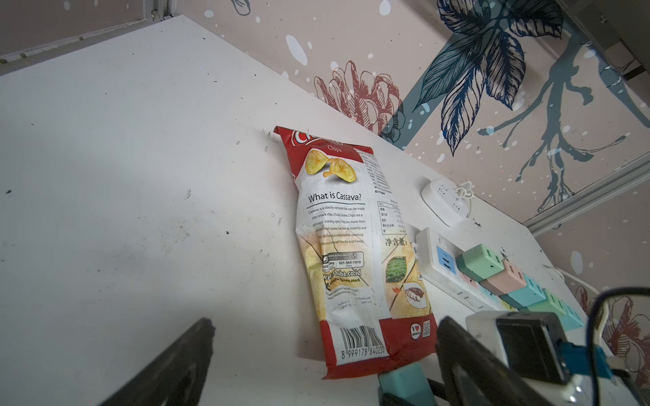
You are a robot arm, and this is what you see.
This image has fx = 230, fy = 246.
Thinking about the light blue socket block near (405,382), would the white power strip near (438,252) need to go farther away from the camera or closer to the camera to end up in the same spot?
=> Closer
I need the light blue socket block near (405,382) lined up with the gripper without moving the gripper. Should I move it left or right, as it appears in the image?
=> Left
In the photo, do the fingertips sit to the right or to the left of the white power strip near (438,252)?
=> Left
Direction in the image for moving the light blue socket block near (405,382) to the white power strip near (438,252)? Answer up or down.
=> Up
